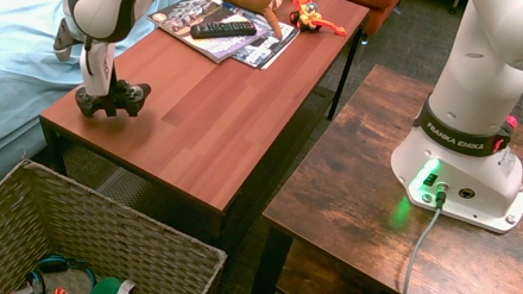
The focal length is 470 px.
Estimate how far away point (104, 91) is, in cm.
80.5
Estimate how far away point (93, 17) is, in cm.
65.3
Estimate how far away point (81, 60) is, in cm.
77.3
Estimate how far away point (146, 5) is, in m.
0.705
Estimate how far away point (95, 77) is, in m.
0.787
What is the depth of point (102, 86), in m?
0.798
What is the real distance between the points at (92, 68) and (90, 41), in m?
0.046
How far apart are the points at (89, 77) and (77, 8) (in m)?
0.153
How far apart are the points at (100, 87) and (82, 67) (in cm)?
4.5
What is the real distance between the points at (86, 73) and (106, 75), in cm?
4.2
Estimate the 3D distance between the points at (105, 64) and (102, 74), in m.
0.032
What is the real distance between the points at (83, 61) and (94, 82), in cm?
4.0
